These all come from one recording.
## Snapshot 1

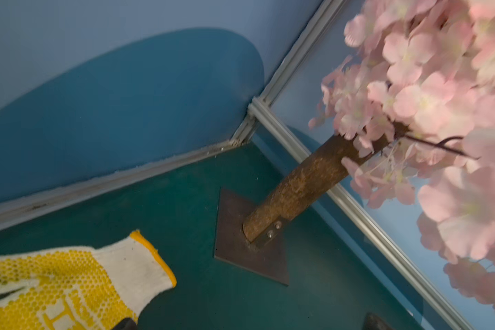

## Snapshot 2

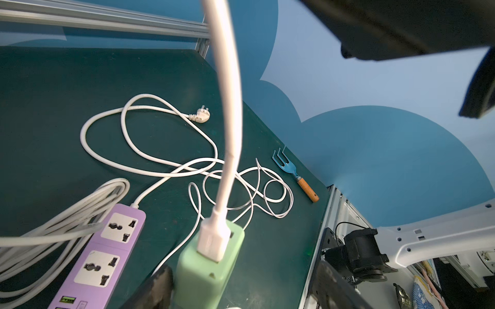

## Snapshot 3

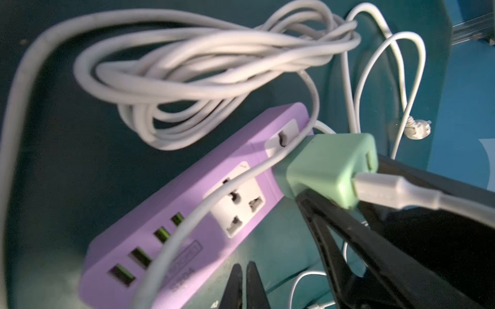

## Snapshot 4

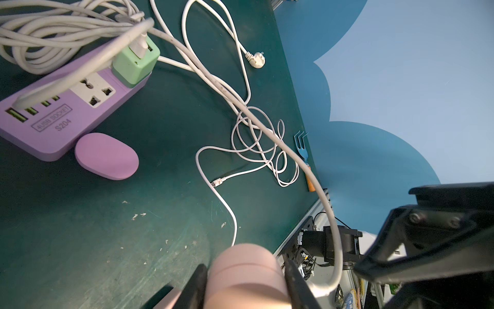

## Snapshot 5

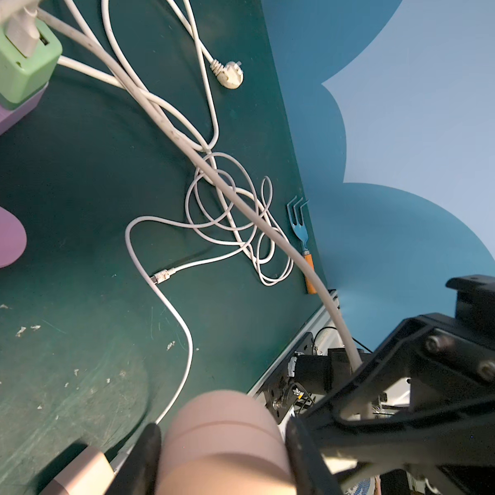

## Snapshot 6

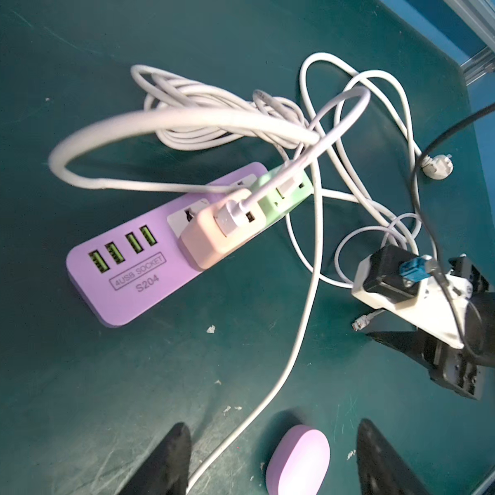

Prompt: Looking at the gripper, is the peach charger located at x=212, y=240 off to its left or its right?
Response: left

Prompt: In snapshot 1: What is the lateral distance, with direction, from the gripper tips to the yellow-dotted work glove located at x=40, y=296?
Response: 0.168 m left

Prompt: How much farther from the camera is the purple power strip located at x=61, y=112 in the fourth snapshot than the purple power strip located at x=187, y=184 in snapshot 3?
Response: 0.070 m

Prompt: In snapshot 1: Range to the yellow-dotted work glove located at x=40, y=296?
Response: 0.186 m

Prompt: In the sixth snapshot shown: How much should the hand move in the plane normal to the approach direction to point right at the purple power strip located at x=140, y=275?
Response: 0.079 m left and 0.010 m up

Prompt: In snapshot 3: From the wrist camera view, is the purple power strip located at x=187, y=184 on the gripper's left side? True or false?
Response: true

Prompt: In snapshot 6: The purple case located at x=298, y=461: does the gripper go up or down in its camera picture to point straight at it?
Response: down

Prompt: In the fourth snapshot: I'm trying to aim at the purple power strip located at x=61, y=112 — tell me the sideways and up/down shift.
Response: 0.173 m left and 0.059 m up

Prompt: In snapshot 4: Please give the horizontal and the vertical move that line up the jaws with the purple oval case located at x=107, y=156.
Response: 0.150 m left and 0.013 m up

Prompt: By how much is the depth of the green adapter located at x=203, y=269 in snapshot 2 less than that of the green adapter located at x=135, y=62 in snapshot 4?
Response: 0.106 m

